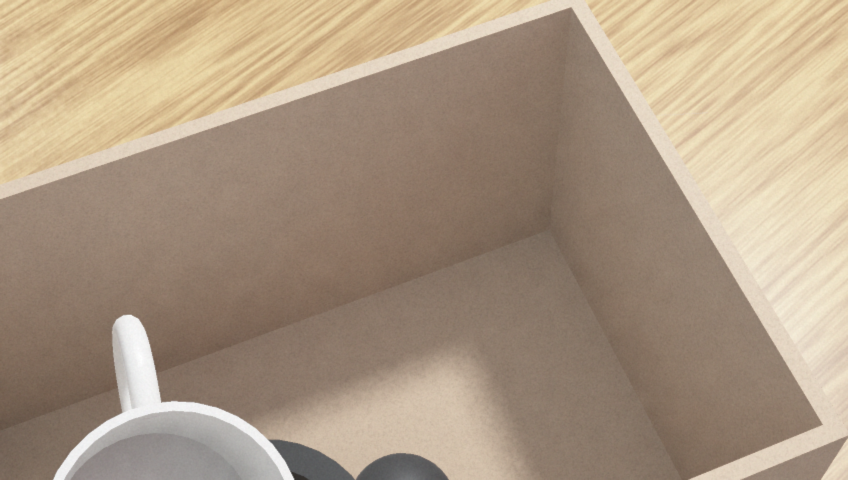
Q1. depth from camera for the point at (471, 0)
(a) 138.1 cm (b) 73.6 cm
A1. b

Q2. depth from camera for the mug at (166, 431)
(a) 78.1 cm (b) 33.5 cm (c) 51.1 cm (d) 21.9 cm
A2. c

Q3. depth from camera for the point at (275, 154)
(a) 224.0 cm (b) 24.8 cm (c) 51.6 cm (d) 107.5 cm
A3. c

